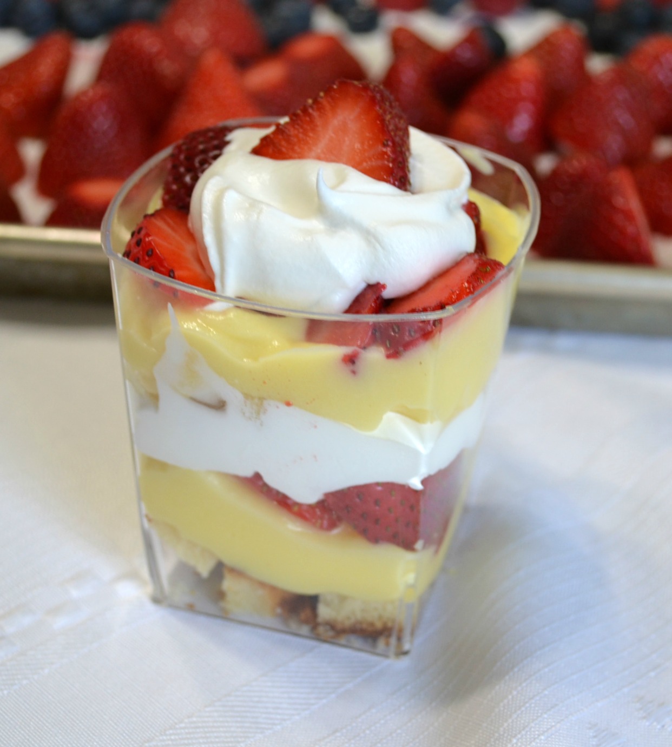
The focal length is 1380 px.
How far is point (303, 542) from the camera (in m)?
0.21
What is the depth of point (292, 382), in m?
0.19
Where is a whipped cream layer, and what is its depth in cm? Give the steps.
Pixel: (283, 435)
Opposite edges: (131, 408), (472, 444)
Span in the image = sqrt((472 - 131)**2 + (444 - 408)**2) = 343 px
True span ~ 4.9 cm
Depth = focal length * true span / span in the image = 1380 * 4.9 / 343 = 19.7 cm
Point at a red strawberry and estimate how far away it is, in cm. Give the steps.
Pixel: (346, 133)
Opposite edges: (262, 137), (407, 137)
Span in the image = 407 - 262 = 145 px
True span ~ 2.2 cm
Depth = focal length * true span / span in the image = 1380 * 2.2 / 145 = 20.9 cm
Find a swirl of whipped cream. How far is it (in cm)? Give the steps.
Pixel: (327, 224)
Opposite edges: (192, 229), (470, 219)
Span in the image = sqrt((470 - 192)**2 + (229 - 219)**2) = 278 px
True span ~ 3.9 cm
Depth = focal length * true span / span in the image = 1380 * 3.9 / 278 = 19.4 cm
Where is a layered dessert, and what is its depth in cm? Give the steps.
Pixel: (309, 358)
Opposite edges: (282, 627), (341, 80)
Span in the image = sqrt((341 - 282)**2 + (627 - 80)**2) = 550 px
True span ~ 8.0 cm
Depth = focal length * true span / span in the image = 1380 * 8.0 / 550 = 20.1 cm
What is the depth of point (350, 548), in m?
0.21
